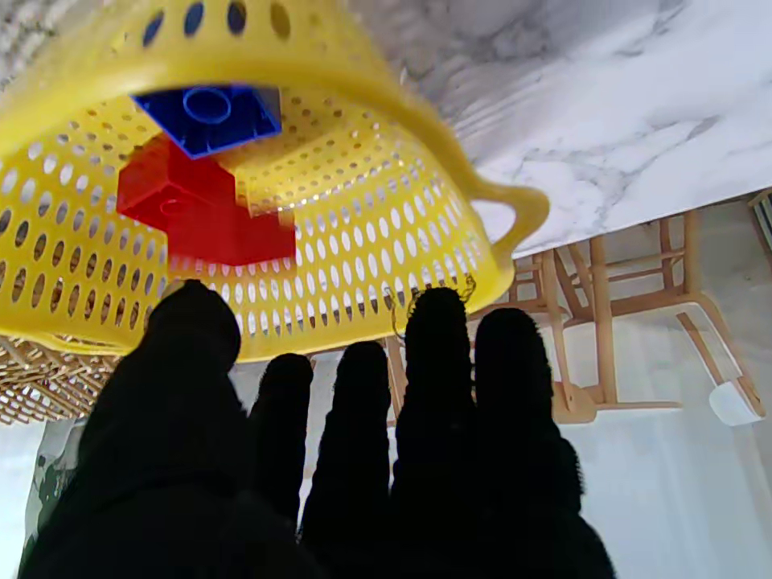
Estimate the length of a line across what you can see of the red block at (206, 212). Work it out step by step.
True size ≈ 3.9 cm
Edges: (172, 255), (233, 181)
Size in pixels = √((233 − 172)² + (255 − 181)²) = 96 px
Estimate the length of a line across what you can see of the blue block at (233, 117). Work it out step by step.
True size ≈ 3.5 cm
Edges: (161, 127), (279, 111)
Size in pixels = √((279 − 161)² + (127 − 111)²) = 119 px
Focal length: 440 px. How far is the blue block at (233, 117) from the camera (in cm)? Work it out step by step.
Depth = focal length × true size / size in pixels = 440 × 3.5 / 119 = 12.9 cm
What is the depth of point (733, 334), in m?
0.52
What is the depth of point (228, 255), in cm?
18.4
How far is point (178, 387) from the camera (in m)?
0.07
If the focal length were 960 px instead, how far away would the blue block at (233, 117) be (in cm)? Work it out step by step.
Depth = focal length × true size / size in pixels = 960 × 3.5 / 119 = 28.2 cm
